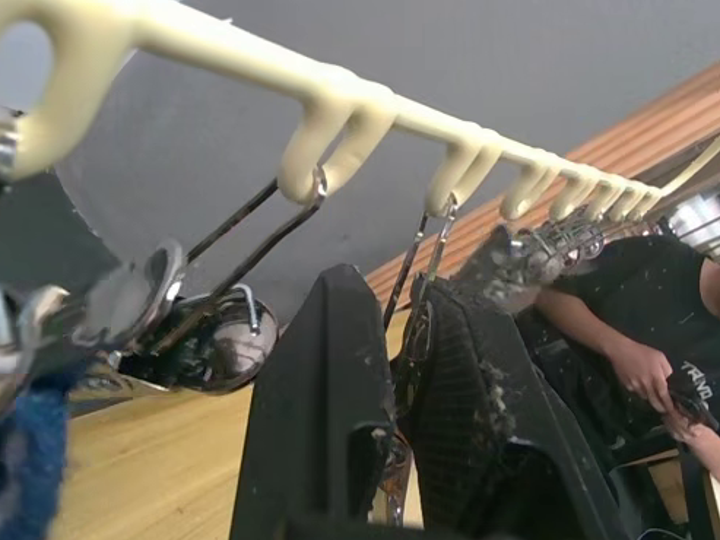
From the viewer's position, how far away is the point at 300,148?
96mm

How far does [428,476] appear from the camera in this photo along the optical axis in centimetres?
7.6

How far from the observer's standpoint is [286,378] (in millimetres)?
71

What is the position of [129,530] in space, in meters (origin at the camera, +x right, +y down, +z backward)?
(-0.120, 0.136, -0.295)

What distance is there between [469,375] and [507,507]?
0.051 ft

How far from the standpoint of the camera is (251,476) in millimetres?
63

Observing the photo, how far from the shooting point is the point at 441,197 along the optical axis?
0.130 m

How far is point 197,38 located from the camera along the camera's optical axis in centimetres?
7.5

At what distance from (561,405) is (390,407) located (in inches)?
0.89

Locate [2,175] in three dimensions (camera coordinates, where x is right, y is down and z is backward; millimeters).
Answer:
(-47, -12, -72)

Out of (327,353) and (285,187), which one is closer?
(327,353)

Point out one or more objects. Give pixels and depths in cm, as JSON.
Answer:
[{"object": "person", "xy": [695, 332], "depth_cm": 109.5}]

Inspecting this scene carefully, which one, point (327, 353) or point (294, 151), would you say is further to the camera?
point (294, 151)

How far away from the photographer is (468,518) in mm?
67

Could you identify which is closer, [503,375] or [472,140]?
[503,375]

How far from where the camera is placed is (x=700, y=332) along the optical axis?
109.3 cm
